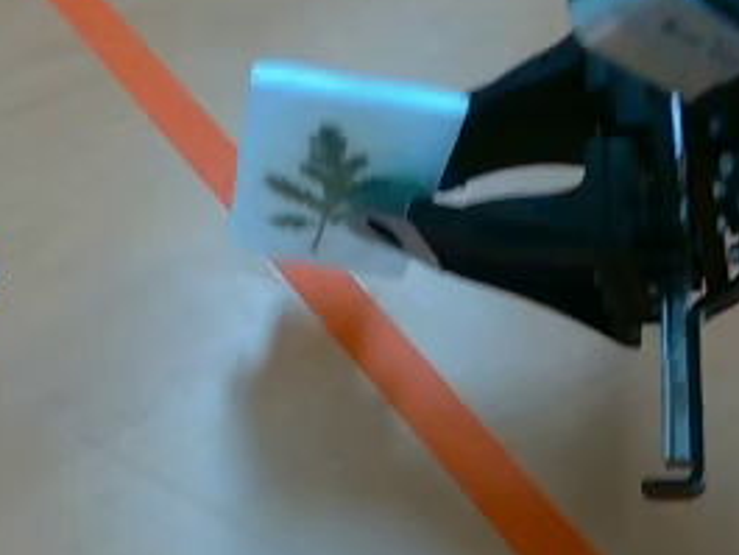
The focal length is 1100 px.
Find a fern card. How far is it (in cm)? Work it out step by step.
Position in the image: (330, 132)
Edges: (241, 153), (436, 187)
Span in the image = √((436 − 241)² + (187 − 153)²) = 198 px
Physical span ≈ 5.6 cm
Depth = focal length × physical span ÷ span in the image = 1100 × 5.6 ÷ 198 = 31.1 cm
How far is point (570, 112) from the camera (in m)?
0.299
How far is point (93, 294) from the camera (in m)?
0.382
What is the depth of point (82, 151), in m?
0.422
